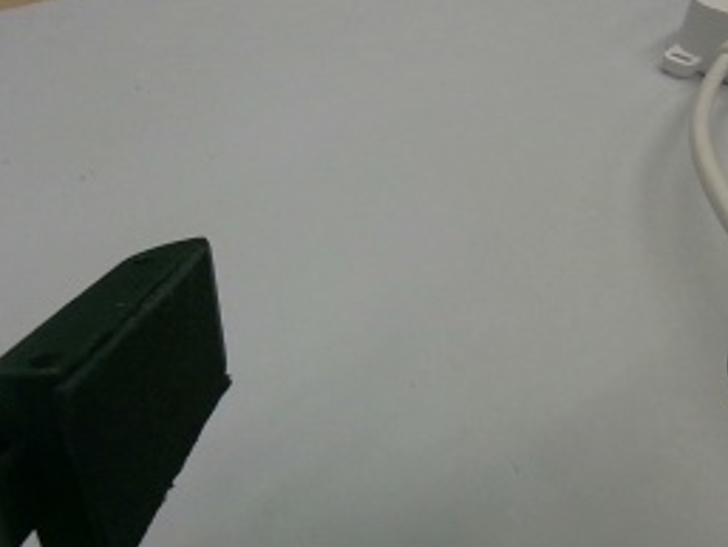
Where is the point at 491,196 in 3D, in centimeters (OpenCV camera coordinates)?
(5.1, -3.0, 24.1)

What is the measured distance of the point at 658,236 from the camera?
0.215m

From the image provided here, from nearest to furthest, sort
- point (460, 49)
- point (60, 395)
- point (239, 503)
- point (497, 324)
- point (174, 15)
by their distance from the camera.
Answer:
1. point (60, 395)
2. point (239, 503)
3. point (497, 324)
4. point (460, 49)
5. point (174, 15)

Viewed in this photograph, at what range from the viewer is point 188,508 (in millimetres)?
161

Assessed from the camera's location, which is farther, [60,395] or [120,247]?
[120,247]

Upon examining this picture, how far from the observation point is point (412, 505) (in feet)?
0.505

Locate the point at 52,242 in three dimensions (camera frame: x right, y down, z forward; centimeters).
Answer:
(-11.7, -1.1, 24.7)

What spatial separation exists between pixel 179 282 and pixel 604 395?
13.0 centimetres

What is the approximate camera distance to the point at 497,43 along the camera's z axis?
34.0 cm

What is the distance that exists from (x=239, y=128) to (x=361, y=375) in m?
0.157

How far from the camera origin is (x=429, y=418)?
172 mm

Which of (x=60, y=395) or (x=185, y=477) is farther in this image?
(x=185, y=477)

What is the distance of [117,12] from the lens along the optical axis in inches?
16.19

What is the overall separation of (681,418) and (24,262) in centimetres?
23.0

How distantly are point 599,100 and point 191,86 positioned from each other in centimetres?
20.5

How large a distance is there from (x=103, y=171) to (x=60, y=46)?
0.145m

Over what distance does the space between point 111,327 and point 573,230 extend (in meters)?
0.183

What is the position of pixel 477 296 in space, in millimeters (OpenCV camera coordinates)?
(38, 8, 203)

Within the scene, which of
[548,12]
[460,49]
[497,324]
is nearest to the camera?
[497,324]

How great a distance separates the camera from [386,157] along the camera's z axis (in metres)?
0.268

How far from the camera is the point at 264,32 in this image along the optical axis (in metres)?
0.373

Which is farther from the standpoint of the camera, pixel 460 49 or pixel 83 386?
pixel 460 49

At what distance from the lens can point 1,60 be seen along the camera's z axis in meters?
0.372
